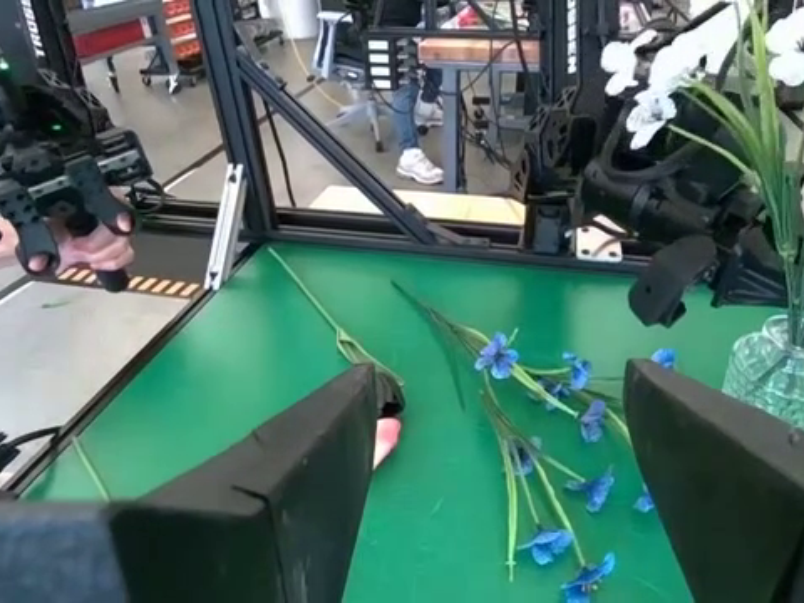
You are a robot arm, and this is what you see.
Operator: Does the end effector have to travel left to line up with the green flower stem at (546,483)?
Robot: no
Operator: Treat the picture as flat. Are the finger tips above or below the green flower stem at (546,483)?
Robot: Above.
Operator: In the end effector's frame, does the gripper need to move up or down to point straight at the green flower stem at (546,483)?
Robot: Down.
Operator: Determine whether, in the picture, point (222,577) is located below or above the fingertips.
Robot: Below.
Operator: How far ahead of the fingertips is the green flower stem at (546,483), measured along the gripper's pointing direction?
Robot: Approx. 8.7 in.
